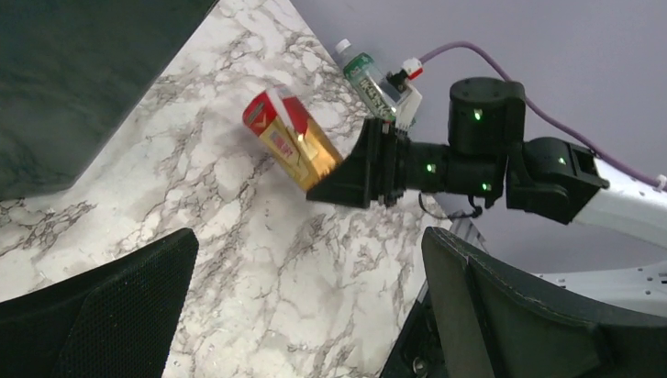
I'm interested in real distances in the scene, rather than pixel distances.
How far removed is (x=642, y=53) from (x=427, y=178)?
0.466 m

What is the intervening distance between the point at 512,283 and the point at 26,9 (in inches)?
7.99

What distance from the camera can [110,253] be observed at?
0.373 metres

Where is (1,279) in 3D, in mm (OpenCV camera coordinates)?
(-266, 72, 311)

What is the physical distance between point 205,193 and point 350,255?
0.771 feet

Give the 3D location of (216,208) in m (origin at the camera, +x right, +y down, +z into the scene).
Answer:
(-0.141, 0.024, 0.473)

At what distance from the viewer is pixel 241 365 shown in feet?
1.356

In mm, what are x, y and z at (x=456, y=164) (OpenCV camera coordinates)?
(129, -26, 420)

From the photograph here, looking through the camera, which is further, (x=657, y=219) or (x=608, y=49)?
(x=608, y=49)

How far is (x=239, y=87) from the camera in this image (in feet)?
1.927

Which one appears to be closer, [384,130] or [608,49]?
[384,130]

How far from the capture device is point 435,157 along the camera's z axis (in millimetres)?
431

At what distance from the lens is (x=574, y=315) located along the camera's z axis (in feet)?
0.227

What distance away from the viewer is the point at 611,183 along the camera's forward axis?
1.254 feet

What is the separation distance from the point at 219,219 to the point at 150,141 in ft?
0.390

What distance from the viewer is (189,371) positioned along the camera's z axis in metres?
0.376

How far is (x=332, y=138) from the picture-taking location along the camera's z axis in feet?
2.251

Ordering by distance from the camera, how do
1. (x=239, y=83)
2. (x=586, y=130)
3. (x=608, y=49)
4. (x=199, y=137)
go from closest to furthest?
(x=199, y=137)
(x=239, y=83)
(x=608, y=49)
(x=586, y=130)

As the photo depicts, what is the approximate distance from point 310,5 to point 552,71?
0.477m

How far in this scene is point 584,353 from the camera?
0.196ft

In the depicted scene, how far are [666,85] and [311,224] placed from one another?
59.2 cm

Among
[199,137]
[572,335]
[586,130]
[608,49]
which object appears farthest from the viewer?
[586,130]
